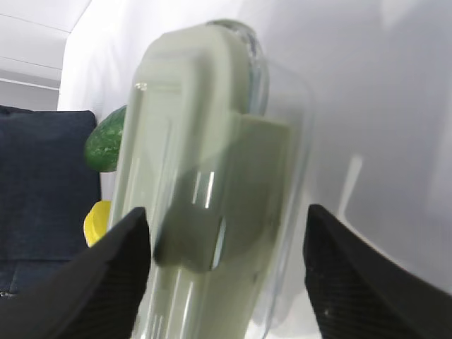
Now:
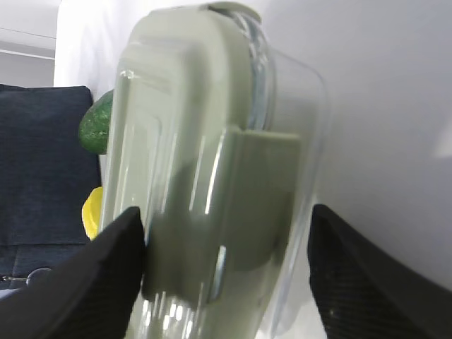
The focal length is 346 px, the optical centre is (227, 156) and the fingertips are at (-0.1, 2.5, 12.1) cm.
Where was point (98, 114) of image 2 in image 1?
[105, 130]
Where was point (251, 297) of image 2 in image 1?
[247, 273]
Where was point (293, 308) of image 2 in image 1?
[287, 301]
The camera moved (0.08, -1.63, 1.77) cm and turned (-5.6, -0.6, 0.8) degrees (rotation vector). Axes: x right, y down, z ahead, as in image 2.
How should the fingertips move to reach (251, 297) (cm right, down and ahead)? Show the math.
Match in image 1: (247, 273)
Lens distortion: small
With the camera's turn undone = (247, 273) rotated by (5.6, 0.6, -0.8) degrees = (251, 236)
Parallax in y = 236 - 297 = -61 px
Pixels from centre = 236 - 156 = 80 px
Depth = (focal length * move down - pixels from centre * move ahead) / parallax = (346 * (-1.63) - 80 * 1.77) / (-61) = (-563.98 - 141.6) / (-61) = -705.58 / (-61) = 11.6 cm
Right of the camera = (x - centre x) * depth / focal length = (251 - 227) * 11.6 / 346 = 0.8 cm
Down from the camera = (y - centre y) * depth / focal length = (297 - 156) * 11.6 / 346 = 4.7 cm
Offset = (right, down, depth) - fingertips = (0.8, 4.7, 11.6) - (-0.1, 2.5, 12.1) = (0.9, 2.2, -0.5) cm
Is that point where the fingertips would close? maybe
